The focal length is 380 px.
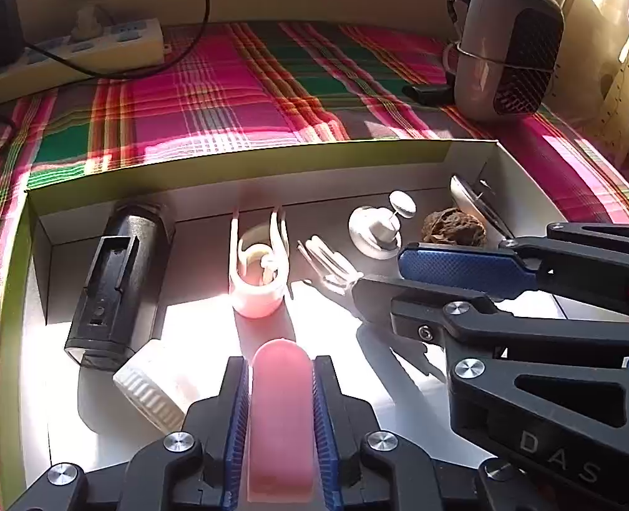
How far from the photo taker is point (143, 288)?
4.80 inches

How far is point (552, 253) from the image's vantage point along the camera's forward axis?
0.396ft

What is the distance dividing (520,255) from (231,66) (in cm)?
27.1

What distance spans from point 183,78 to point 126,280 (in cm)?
21.4

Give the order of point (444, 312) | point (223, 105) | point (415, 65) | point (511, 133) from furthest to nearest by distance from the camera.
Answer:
point (415, 65) > point (511, 133) > point (223, 105) > point (444, 312)

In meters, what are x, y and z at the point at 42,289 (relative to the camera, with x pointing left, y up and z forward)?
(0.107, -0.013, 0.124)

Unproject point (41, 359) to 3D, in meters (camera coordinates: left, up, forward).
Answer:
(0.098, -0.037, 0.109)

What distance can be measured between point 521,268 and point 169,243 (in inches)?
5.40

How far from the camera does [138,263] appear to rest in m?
0.125

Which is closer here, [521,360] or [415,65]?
[521,360]

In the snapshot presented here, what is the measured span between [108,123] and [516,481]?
26.9 cm

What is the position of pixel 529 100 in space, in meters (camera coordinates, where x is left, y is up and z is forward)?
(-0.196, 0.139, 0.287)

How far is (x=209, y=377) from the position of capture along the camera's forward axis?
0.409 feet

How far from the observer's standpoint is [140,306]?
0.384ft

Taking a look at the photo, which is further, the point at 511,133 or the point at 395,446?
the point at 511,133

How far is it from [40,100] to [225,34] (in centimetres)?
20.3

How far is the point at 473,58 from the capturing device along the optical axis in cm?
25.5

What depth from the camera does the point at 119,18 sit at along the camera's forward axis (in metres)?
0.325

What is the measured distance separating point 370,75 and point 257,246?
250 millimetres

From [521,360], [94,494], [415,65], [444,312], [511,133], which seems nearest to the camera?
[94,494]

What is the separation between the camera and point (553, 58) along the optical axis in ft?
0.868

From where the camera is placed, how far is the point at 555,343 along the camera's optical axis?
7.7 centimetres

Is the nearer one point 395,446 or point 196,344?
point 395,446
